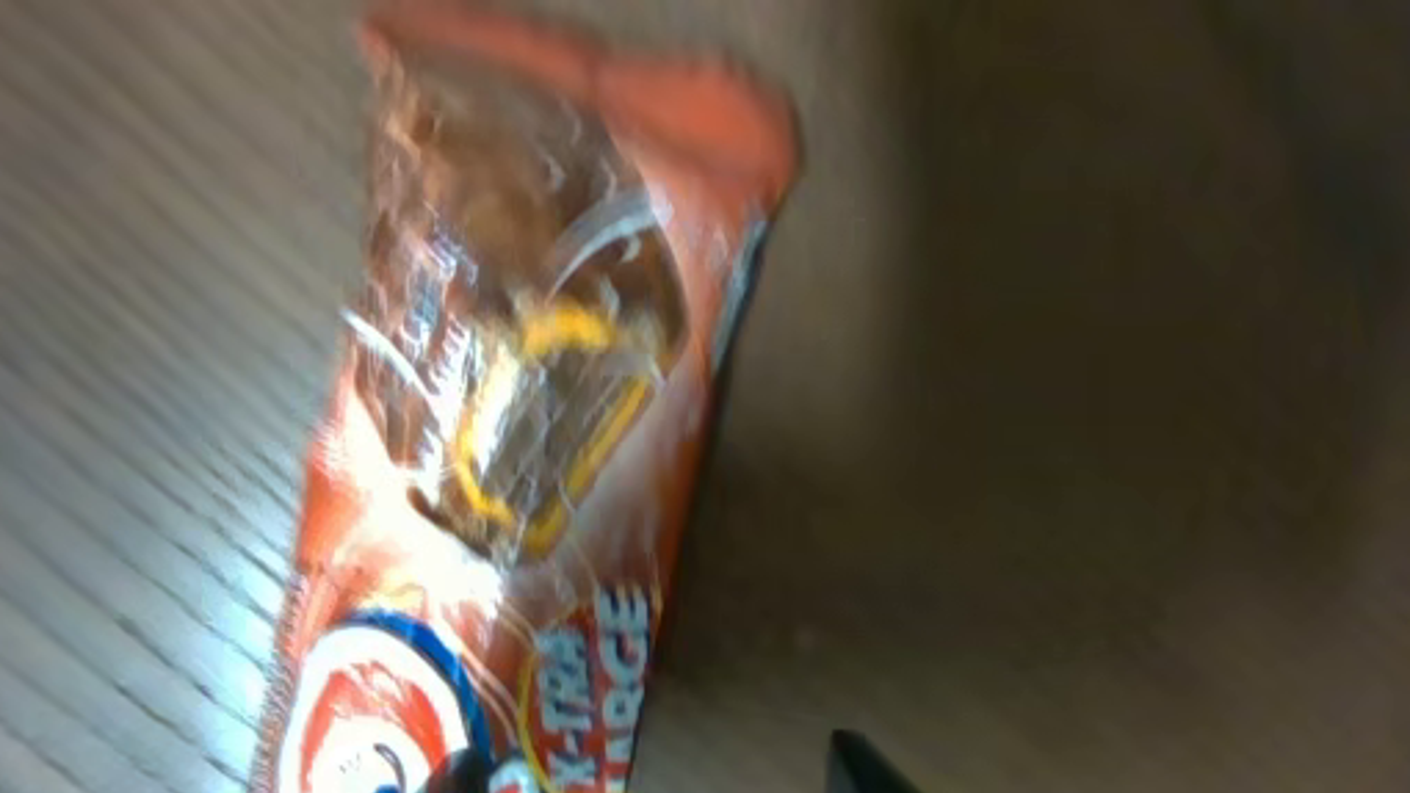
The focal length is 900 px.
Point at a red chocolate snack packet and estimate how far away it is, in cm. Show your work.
Position in the image: (579, 175)
Edges: (305, 489), (677, 546)
Apparent size = sqrt((677 - 305)**2 + (546 - 489)**2) = 376 px
Real size ~ 4.5 cm
Depth = focal length * real size / apparent size = 900 * 4.5 / 376 = 10.8 cm
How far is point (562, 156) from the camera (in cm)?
9.9
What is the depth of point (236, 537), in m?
0.115
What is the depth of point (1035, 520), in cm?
11.8
